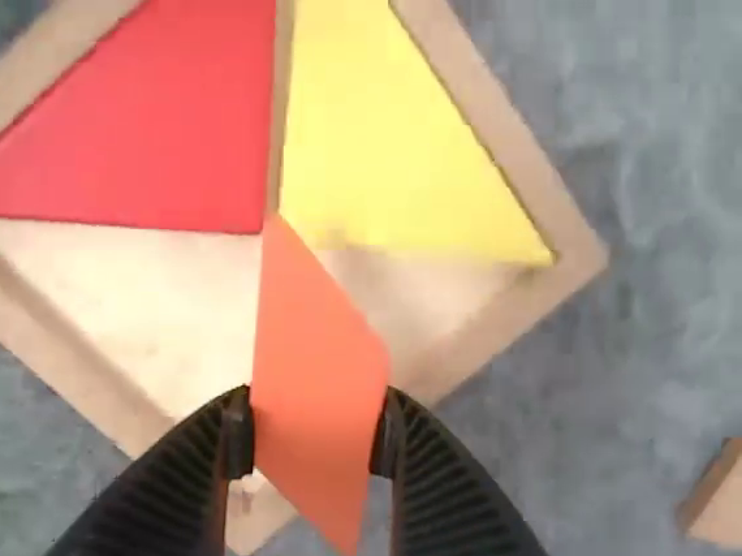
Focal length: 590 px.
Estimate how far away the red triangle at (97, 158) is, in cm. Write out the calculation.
Actual size: about 3.9 cm
Edge pixels: (94, 224), (105, 37)
Apparent size = sqrt((105 - 94)^2 + (224 - 37)^2) = 187 px
Distance = focal length * actual size / apparent size = 590 * 3.9 / 187 = 12.3 cm
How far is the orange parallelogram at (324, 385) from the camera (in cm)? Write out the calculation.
Actual size: about 2.7 cm
Edge pixels: (253, 379), (385, 391)
Apparent size = sqrt((385 - 253)^2 + (391 - 379)^2) = 133 px
Distance = focal length * actual size / apparent size = 590 * 2.7 / 133 = 12.0 cm
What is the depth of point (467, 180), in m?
0.14
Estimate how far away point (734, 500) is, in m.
0.18
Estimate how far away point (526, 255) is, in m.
0.15
